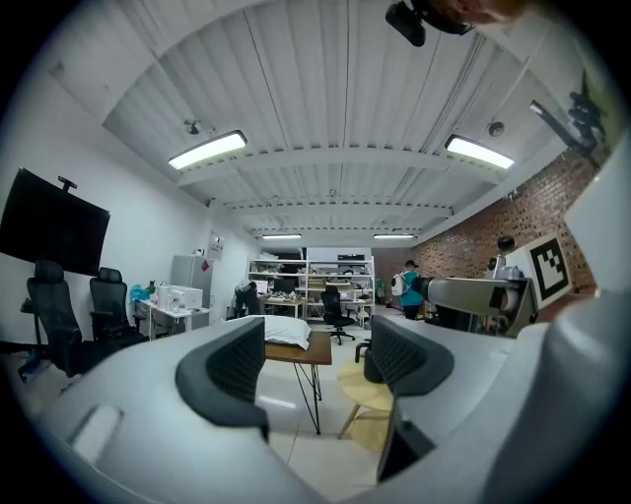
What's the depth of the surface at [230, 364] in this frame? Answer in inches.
approximately 2.1in
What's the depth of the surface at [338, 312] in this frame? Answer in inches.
approximately 126.6in
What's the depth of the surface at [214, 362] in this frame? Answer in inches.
approximately 1.8in
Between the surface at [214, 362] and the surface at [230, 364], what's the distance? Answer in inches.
approximately 0.4in
